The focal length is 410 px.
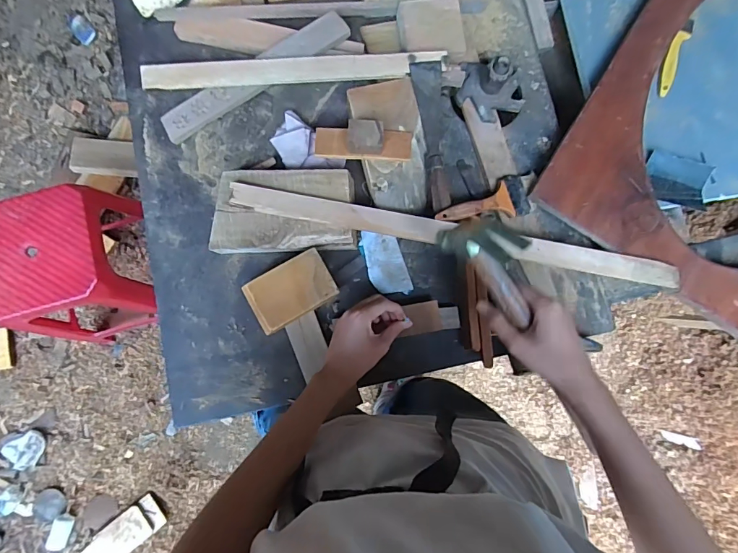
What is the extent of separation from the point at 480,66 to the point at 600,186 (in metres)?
0.258

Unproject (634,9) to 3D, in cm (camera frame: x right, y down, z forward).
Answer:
(43.9, -44.3, 69.6)

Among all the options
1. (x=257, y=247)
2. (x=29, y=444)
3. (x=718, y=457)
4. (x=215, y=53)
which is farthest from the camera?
(x=29, y=444)

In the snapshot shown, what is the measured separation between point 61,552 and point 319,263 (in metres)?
1.342

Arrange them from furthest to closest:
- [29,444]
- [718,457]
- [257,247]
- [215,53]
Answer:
[29,444] > [718,457] > [215,53] > [257,247]

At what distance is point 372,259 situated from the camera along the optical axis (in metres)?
0.607

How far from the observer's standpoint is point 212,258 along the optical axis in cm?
59.6

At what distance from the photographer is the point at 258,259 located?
600 millimetres

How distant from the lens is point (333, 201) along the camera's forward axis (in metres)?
0.569

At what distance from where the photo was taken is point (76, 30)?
4.749 ft

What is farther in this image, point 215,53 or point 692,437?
point 692,437

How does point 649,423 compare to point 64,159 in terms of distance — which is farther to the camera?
point 64,159

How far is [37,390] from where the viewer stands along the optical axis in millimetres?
1281

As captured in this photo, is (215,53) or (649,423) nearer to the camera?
(215,53)

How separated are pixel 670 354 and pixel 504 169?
863mm

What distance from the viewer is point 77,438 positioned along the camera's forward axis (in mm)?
1258

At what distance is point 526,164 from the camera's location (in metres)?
0.648

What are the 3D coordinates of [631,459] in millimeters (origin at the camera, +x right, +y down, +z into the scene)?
(229, 160, 365)

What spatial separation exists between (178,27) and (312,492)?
66.9cm

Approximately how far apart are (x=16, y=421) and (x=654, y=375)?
1.888 metres

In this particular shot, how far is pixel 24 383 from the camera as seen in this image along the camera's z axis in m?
1.280

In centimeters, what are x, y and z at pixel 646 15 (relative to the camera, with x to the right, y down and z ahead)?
(44.0, -41.5, 66.6)

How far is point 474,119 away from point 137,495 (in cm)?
137.5
